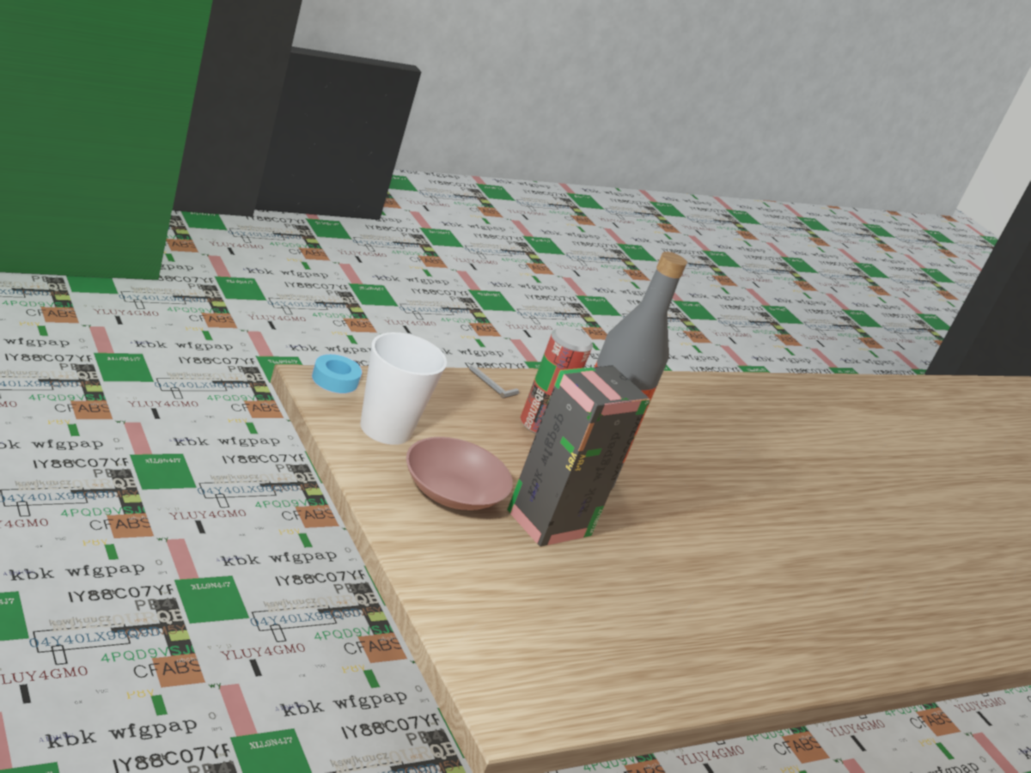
Query: Could you tell me how far apart the hex key at (492, 384) and the box at (576, 453) really are? A rough figure will do. Spell it out.
Result: one foot
Query: Could you tell me how far apart the point at (581, 478) and the point at (741, 283) really are? A rough figure will do. Spell it out.
Result: eleven feet
Query: Could you tell me how far apart the bowl at (458, 473) and the point at (277, 517) really are? A rough figure will do. Spell it out.
Result: four feet
Query: Could you tell me how far apart the point at (475, 477) and the point at (169, 144) really are? A rough figure will do. Spell it out.
Result: seven feet
Query: Could you tell me how far apart the point at (375, 431) and the point at (46, 51) really are? A rough figure will do. Spell it out.
Result: six feet
Query: which of the bowl at (458, 473) and the point at (277, 517) does the camera see from farther away
Result: the point at (277, 517)
Query: Let me know how far beyond the box at (576, 453) the point at (741, 283) sits along the viewing direction. A rough figure will do. Spell it out.
Result: eleven feet
Query: How far into the scene is the point at (375, 431), counting from the camera? A rough figure will do. Spell it out.
Result: five feet
